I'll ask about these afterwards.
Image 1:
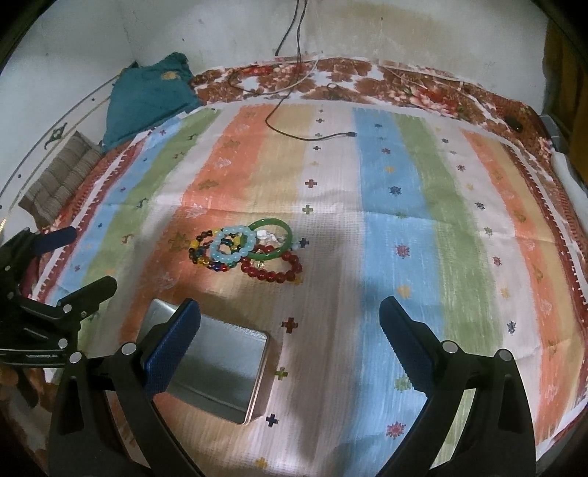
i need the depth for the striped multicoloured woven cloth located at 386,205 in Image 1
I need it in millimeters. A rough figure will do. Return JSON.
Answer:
{"value_mm": 325}
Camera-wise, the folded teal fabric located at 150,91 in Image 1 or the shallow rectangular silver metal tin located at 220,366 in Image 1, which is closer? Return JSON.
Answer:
{"value": "shallow rectangular silver metal tin"}
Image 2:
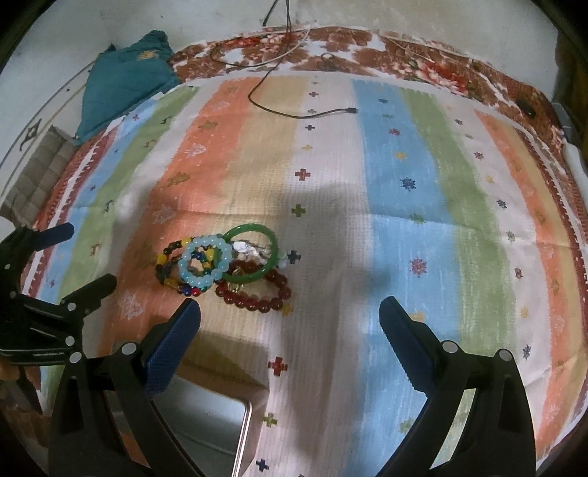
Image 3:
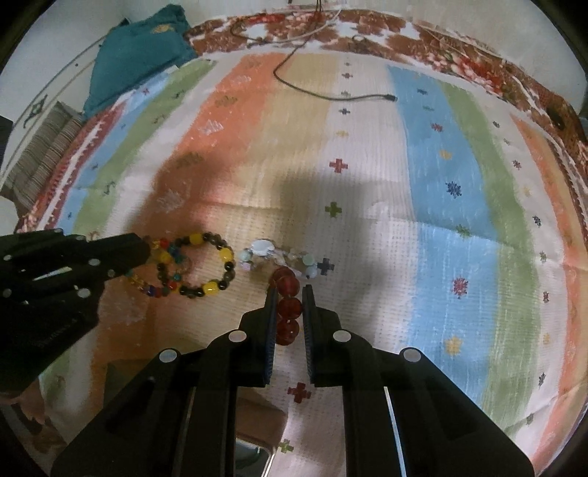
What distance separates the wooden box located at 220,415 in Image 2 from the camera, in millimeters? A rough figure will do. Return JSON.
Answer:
{"value_mm": 114}
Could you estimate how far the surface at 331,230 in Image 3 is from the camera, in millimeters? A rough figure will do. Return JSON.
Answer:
{"value_mm": 208}
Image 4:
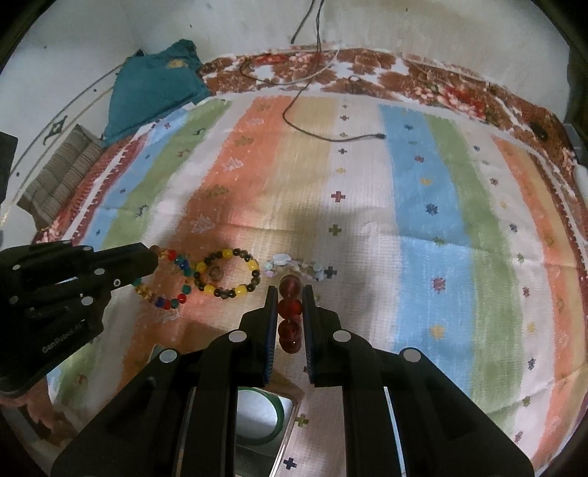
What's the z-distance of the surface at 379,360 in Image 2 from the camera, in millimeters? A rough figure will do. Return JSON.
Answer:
{"value_mm": 179}
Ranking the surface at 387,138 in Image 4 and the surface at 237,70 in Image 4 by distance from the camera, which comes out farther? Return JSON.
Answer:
{"value": "surface at 237,70 in Image 4"}
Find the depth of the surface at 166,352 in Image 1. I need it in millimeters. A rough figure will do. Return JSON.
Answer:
{"value_mm": 72}
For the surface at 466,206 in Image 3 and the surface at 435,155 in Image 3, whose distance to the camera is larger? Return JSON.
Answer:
{"value": "surface at 435,155 in Image 3"}
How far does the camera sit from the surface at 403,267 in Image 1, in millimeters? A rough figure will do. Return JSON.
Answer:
{"value_mm": 270}
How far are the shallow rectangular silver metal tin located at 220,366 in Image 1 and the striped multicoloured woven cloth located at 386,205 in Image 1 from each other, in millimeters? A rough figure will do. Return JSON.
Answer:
{"value_mm": 319}
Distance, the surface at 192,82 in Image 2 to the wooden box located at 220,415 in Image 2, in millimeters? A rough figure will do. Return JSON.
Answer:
{"value_mm": 710}
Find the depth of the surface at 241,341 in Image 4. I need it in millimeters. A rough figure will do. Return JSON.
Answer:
{"value_mm": 74}
